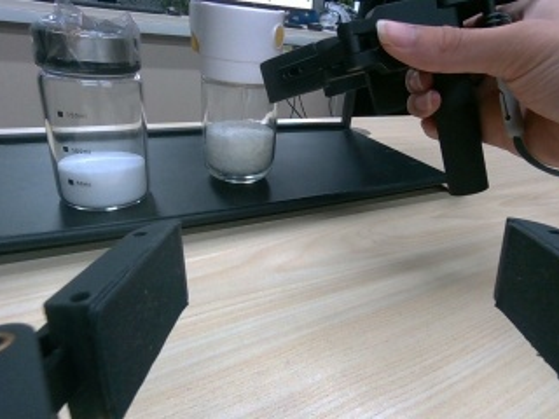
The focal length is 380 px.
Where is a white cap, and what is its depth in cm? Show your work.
Pixel: (238, 35)
Edge pixels: (192, 38), (281, 49)
Span in the image = √((281 - 192)² + (49 - 38)²) = 90 px
Real span ≈ 6.3 cm
Distance = focal length × real span / span in the image = 380 × 6.3 / 90 = 26.6 cm
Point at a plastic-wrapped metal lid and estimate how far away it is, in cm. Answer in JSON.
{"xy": [82, 44], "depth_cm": 20.3}
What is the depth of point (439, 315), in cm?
20.5
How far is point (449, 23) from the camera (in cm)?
18.5
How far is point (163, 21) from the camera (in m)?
1.41
